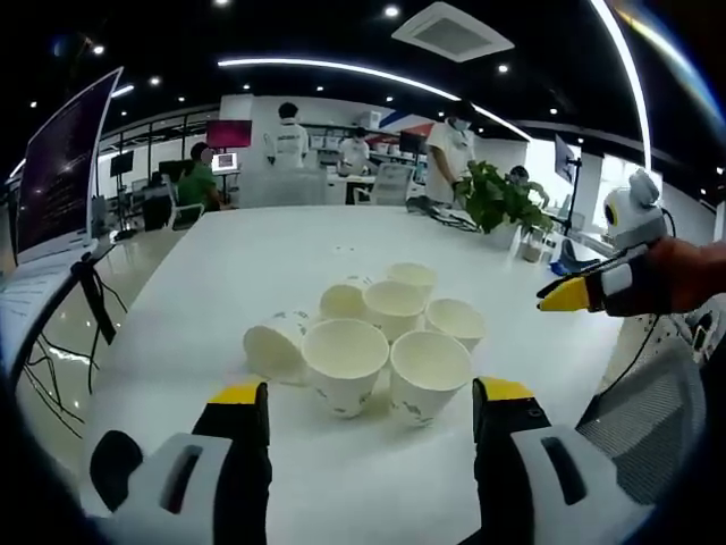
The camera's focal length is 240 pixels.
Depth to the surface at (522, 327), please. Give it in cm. Roughly 37.0 centimetres.
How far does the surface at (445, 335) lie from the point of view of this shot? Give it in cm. Roughly 21.7 centimetres.
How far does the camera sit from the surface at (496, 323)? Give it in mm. Roughly 381 millimetres.
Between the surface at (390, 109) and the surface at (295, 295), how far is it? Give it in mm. Roughly 5655 millimetres.
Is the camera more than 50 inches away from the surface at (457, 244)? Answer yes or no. No.
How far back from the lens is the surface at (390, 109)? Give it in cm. Roughly 457.9 centimetres.
